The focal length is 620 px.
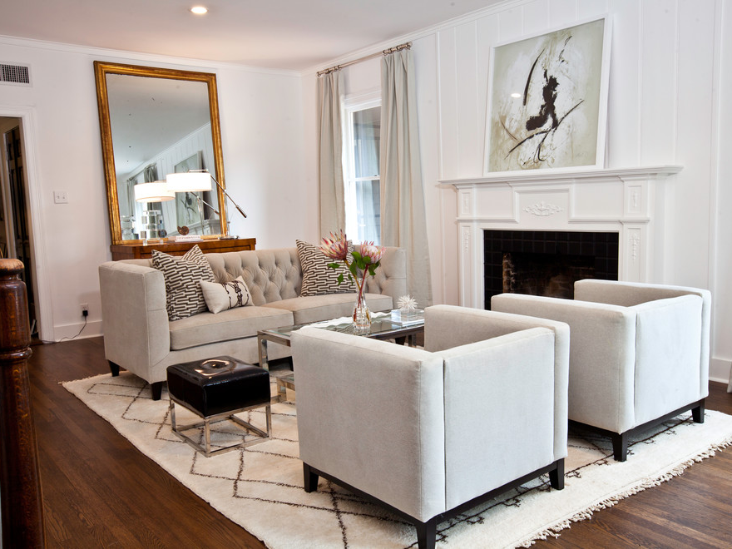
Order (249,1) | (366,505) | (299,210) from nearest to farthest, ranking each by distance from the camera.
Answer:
1. (366,505)
2. (249,1)
3. (299,210)

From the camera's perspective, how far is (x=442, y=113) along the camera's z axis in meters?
5.59

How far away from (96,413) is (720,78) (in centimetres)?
420

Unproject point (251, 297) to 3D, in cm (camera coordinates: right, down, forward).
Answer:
(-86, 17, 473)

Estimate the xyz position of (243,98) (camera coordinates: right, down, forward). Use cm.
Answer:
(-134, -192, 682)

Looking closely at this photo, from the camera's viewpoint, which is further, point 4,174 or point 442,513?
point 4,174

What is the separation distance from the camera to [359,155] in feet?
22.1

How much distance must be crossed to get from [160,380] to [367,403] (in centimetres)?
212

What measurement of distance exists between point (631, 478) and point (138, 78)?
5636 millimetres

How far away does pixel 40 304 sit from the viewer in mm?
5728

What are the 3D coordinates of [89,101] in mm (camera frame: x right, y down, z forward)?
(-2596, -1628, 5895)

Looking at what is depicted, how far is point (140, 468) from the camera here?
2.87 metres

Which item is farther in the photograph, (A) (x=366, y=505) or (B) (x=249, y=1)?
(B) (x=249, y=1)

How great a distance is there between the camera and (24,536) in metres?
1.11

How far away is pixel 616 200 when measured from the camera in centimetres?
422

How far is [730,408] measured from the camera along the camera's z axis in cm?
337

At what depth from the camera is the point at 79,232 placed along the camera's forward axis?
19.3ft

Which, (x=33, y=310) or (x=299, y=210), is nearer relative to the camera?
(x=33, y=310)

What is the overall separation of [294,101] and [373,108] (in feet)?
3.93

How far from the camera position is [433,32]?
5.56 m

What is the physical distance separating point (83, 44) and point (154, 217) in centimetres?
168

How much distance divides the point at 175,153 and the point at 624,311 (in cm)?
501

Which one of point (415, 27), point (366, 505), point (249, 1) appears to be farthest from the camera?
point (415, 27)
